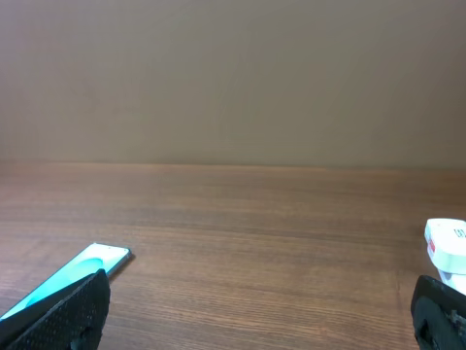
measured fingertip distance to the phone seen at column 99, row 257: 37.3 cm
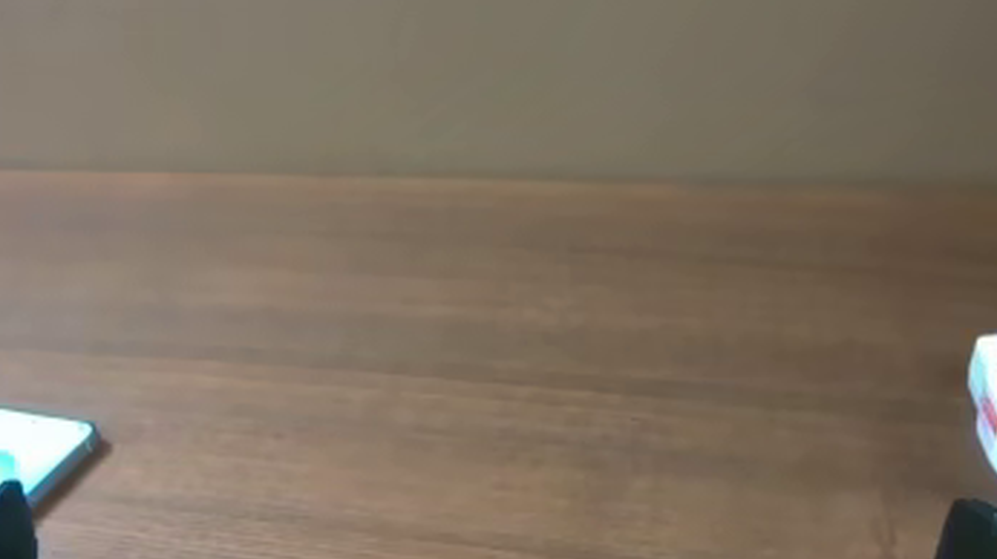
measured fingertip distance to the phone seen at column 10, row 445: 37.4 cm
